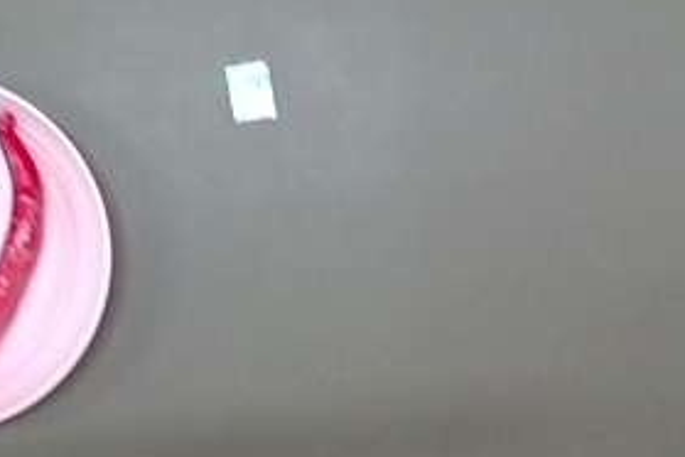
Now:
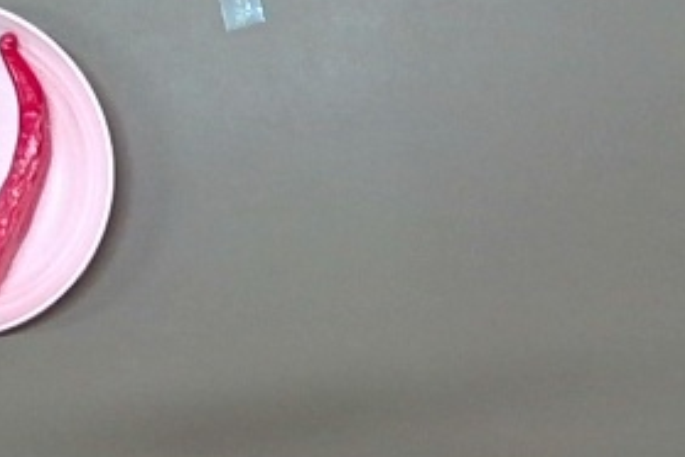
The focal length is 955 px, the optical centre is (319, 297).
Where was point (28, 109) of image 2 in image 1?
[21, 192]
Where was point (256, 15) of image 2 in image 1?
[267, 107]
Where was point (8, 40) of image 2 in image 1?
[5, 120]
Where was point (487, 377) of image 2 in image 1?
out of view
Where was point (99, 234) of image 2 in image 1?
[91, 328]
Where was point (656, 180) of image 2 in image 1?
[670, 292]
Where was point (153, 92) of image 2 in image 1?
[155, 180]
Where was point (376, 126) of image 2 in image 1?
[387, 226]
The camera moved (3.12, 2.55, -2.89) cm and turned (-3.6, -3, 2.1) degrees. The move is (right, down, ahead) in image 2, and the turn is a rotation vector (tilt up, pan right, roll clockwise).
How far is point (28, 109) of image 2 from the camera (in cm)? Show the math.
In image 1: (21, 192)
Lens distortion: small
Corrected for the turn = (21, 192) rotated by (3.6, 3, -2.1) degrees = (68, 143)
Disparity in x = 68 − 28 = 40 px
Pixels from centre = 68 − 319 = -251 px
Depth = (focal length × move right − pixels from centre × move ahead) ÷ disparity = (955 × 3.12 − (-251) × (-2.89)) ÷ 40 = (2979.6 − 725.39) ÷ 40 = 2254.21 ÷ 40 = 56.4 cm
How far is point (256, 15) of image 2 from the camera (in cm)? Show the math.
In image 1: (267, 107)
Lens distortion: small
Corrected for the turn = (267, 107) rotated by (3.6, 3, -2.1) degrees = (309, 45)
Disparity in x = 309 − 256 = 53 px
Pixels from centre = 309 − 319 = -10 px
Depth = (focal length × move right − pixels from centre × move ahead) ÷ disparity = (955 × 3.12 − (-10) × (-2.89)) ÷ 53 = (2979.6 − 28.9) ÷ 53 = 2950.7 ÷ 53 = 55.7 cm
